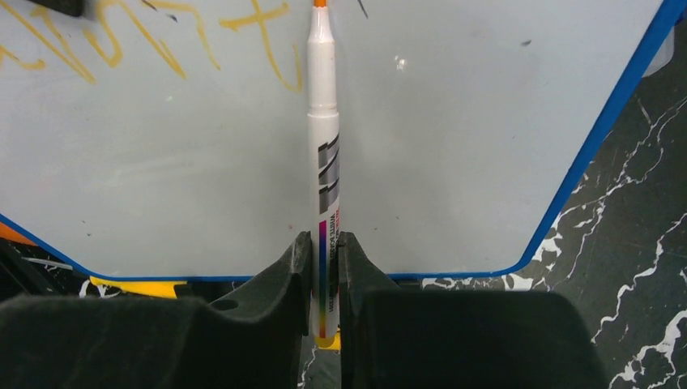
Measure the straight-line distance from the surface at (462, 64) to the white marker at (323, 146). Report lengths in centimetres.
5.1
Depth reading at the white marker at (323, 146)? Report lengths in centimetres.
11.4
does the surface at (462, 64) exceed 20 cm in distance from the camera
no
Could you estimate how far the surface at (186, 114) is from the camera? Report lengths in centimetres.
13.1
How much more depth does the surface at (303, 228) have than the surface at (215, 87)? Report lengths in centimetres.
6.8
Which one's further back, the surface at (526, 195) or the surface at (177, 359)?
surface at (526, 195)
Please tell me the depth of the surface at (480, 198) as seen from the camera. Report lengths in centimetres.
16.0
